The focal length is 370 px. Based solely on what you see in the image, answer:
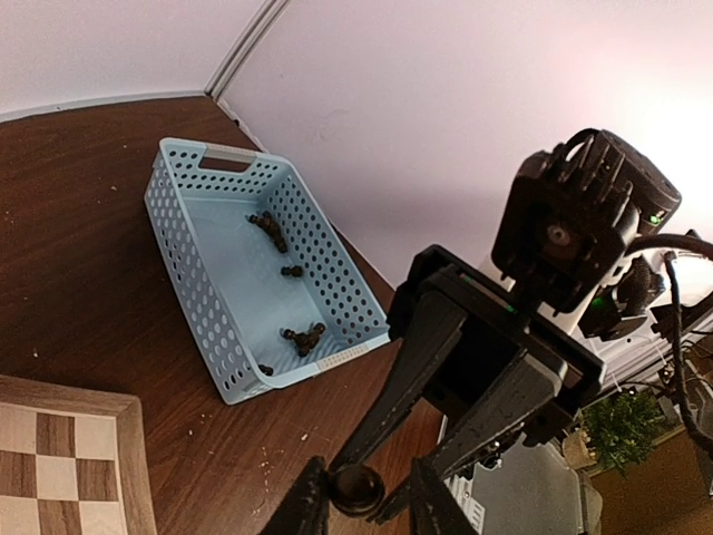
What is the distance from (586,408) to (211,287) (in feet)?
2.928

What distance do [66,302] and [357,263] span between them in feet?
1.528

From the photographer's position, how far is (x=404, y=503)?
0.353 ft

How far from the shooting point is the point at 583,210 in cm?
8.0

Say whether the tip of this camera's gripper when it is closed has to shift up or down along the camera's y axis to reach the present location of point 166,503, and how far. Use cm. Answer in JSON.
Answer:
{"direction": "down", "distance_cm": 12.5}

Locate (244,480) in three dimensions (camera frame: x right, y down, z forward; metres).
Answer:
(-0.109, 0.181, 0.291)

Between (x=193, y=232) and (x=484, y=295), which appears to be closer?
(x=484, y=295)

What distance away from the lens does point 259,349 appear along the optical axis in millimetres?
393

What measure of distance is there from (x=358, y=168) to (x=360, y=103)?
0.402 ft

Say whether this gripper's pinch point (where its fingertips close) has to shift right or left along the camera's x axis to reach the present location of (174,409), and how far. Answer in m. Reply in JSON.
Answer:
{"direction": "left", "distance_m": 0.170}

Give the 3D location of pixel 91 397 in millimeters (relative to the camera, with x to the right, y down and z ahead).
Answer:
(-205, 89, 219)

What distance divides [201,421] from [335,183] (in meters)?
0.515

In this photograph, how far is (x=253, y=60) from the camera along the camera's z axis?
642 mm

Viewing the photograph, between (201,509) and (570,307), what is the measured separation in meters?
0.305

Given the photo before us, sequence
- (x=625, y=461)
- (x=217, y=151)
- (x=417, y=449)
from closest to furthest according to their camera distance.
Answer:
(x=217, y=151), (x=417, y=449), (x=625, y=461)

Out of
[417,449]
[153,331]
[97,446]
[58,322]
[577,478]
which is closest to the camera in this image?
[97,446]

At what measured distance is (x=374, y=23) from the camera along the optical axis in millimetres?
553

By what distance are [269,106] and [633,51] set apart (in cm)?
67.8

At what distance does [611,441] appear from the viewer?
28.37 inches

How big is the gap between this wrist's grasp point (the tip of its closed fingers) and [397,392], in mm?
38

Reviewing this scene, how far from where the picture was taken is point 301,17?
58.0 cm

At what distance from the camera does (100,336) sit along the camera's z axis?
27.3 cm

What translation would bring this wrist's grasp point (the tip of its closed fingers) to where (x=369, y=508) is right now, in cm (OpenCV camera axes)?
(0.0, 1.3, 0.0)

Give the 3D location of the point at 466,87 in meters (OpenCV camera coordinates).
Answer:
(0.166, -0.318, 0.555)

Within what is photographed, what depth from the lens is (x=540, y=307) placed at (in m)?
0.150

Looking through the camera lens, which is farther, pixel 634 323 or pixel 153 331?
pixel 153 331

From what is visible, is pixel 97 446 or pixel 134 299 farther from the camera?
pixel 134 299
